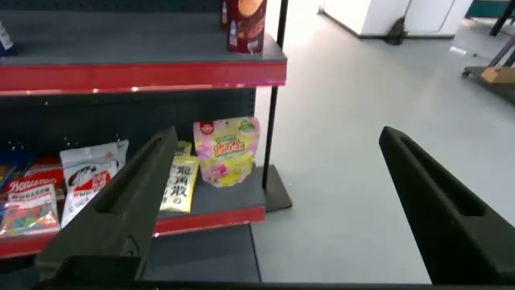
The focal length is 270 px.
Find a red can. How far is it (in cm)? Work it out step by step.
Position in the image: (244, 37)
Edge pixels: (228, 26), (264, 26)
Span in pixels = 264 − 228 = 36 px
Actual span ≈ 5.7 cm
Depth = focal length × actual span ÷ span in pixels = 270 × 5.7 ÷ 36 = 42.8 cm
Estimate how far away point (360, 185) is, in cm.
153.5
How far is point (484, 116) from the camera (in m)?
2.257
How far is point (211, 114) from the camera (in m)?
0.851
